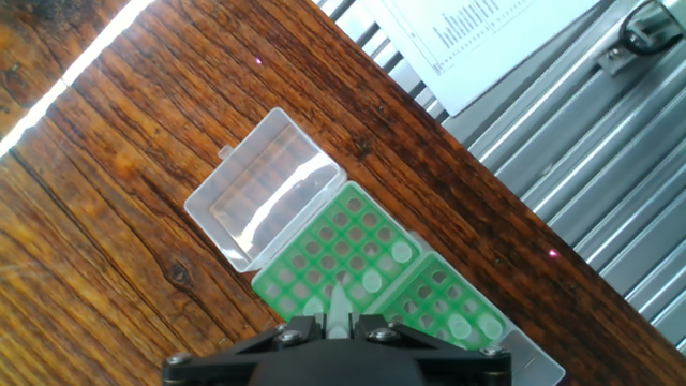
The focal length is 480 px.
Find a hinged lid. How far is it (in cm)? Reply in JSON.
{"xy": [277, 178], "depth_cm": 49.3}
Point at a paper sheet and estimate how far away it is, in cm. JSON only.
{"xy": [465, 39], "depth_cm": 51.4}
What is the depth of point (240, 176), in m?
0.459
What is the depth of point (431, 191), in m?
0.525
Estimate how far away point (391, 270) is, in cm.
39.1
